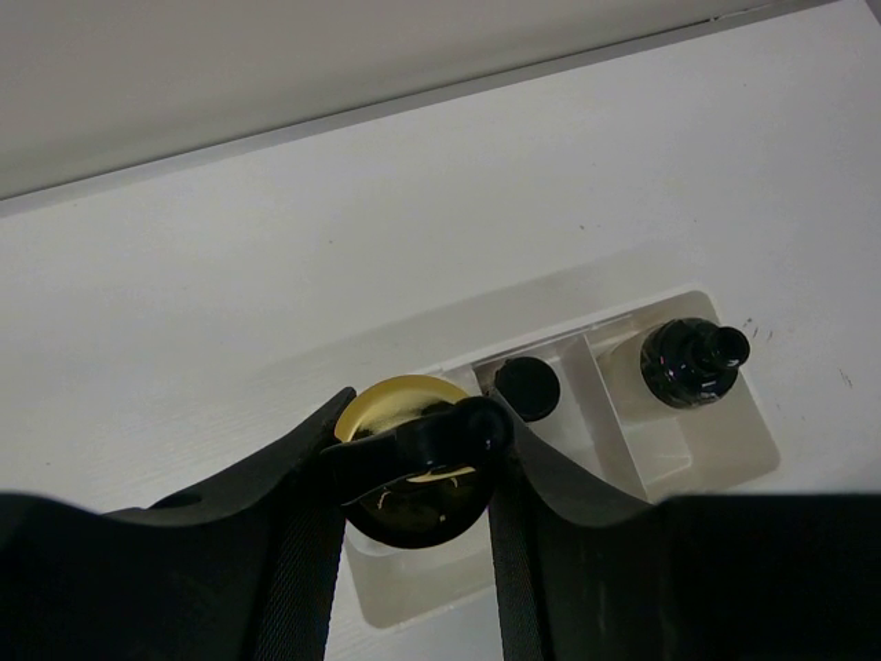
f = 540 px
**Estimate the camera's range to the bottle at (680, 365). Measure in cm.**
33.5cm

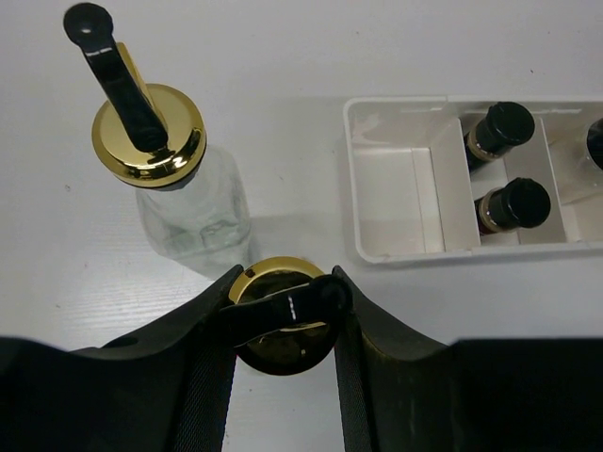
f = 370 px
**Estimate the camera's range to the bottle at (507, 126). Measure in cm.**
30.5cm

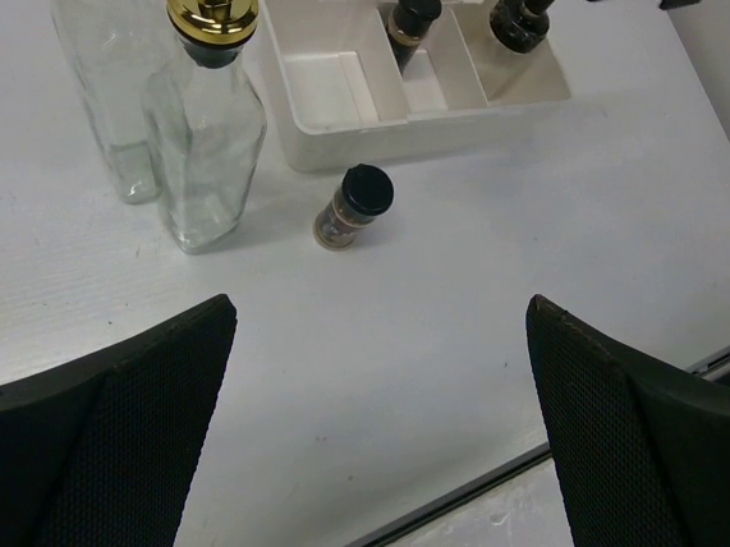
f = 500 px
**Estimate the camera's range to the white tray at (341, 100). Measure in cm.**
51.0cm

